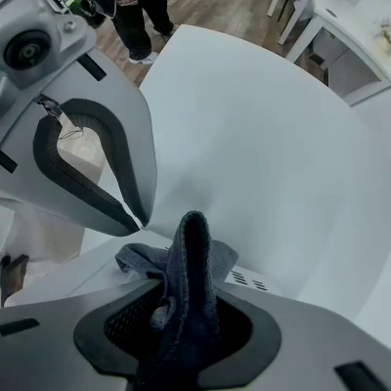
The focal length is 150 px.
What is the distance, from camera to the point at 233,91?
0.925 ft

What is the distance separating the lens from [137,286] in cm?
8.2

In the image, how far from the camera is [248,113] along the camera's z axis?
0.931 feet

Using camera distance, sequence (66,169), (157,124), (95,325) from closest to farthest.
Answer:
(95,325)
(66,169)
(157,124)

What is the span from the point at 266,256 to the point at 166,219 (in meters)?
0.23

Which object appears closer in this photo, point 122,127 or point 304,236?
point 122,127

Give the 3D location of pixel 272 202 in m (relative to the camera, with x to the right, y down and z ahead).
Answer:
(0.158, 0.013, 0.290)

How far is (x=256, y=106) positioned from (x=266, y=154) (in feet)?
0.35

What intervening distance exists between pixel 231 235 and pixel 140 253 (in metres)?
0.21

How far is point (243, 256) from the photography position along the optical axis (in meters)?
0.29

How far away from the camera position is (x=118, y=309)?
0.05 meters

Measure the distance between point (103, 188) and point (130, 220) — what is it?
0.793 ft

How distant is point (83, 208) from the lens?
0.07m

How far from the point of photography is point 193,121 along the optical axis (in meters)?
0.28

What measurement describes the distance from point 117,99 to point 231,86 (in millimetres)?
310

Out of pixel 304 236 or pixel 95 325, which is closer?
pixel 95 325

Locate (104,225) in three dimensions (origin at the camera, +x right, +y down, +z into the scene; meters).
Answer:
(-0.059, 0.019, 0.083)

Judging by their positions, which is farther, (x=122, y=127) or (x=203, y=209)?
(x=203, y=209)

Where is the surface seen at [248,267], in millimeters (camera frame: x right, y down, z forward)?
(115, 153, 291)

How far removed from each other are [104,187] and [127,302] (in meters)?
0.28

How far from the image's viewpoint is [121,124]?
71 millimetres

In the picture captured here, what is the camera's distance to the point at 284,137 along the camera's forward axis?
28.7cm

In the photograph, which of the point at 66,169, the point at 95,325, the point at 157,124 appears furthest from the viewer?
the point at 157,124
